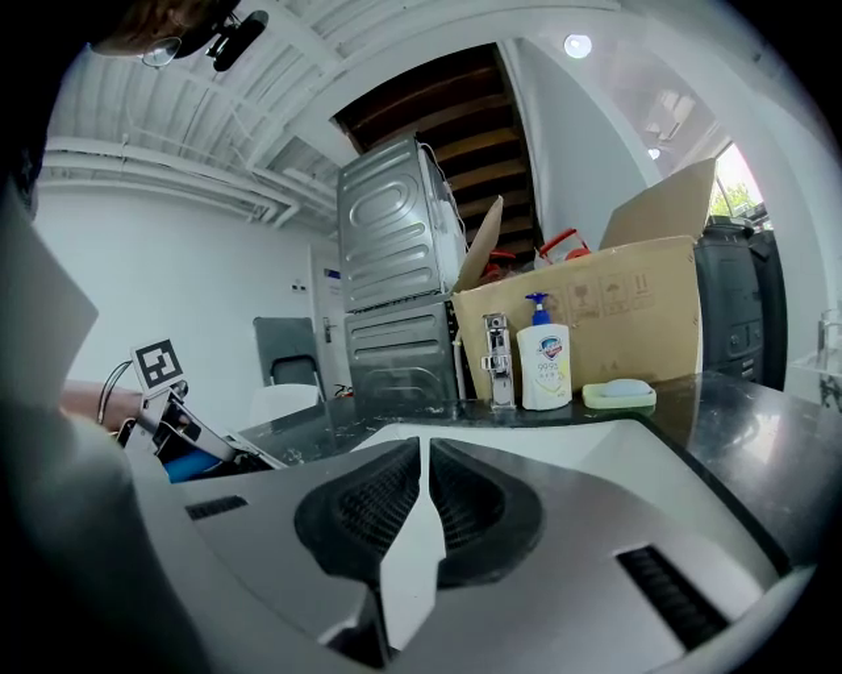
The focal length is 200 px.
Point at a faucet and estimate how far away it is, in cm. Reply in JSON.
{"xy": [497, 358], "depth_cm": 35.0}
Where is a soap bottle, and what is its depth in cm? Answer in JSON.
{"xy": [545, 363], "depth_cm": 30.1}
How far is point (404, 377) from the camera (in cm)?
79.6
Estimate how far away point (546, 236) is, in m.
1.875
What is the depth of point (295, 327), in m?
1.876
